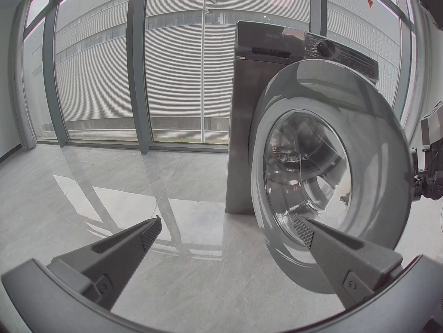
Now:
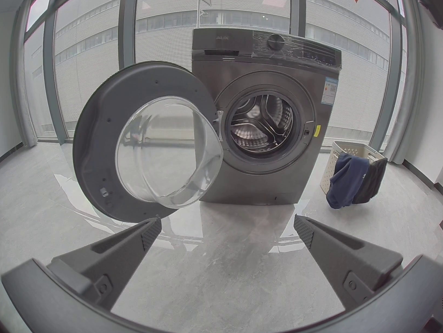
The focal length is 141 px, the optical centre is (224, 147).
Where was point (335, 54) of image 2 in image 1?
[374, 66]
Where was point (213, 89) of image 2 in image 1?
[257, 93]
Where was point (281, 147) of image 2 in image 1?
[317, 156]
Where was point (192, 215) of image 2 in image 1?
[219, 230]
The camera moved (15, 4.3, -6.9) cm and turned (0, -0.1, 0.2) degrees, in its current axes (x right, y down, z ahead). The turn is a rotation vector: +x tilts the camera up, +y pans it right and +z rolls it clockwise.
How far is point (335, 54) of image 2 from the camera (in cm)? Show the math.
Same point in image 1: (374, 66)
Lens distortion: too large to triangulate
Depth by eye ≈ 39.6 cm
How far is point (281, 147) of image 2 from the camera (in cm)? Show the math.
Same point in image 1: (317, 156)
Lens distortion: too large to triangulate
Depth by eye ≈ 64.9 cm
